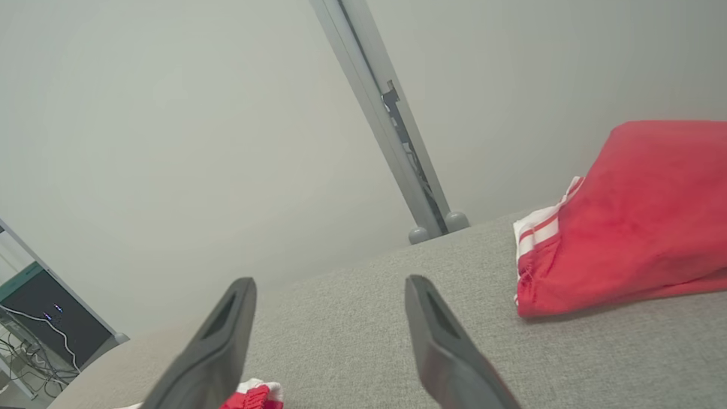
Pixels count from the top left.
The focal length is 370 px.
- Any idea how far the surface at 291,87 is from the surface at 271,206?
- Straight line: 239 millimeters.
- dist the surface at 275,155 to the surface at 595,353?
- The distance is about 588 millimeters.
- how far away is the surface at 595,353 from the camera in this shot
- About 221 millimeters.
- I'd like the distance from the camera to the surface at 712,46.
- Roughly 537 millimeters.
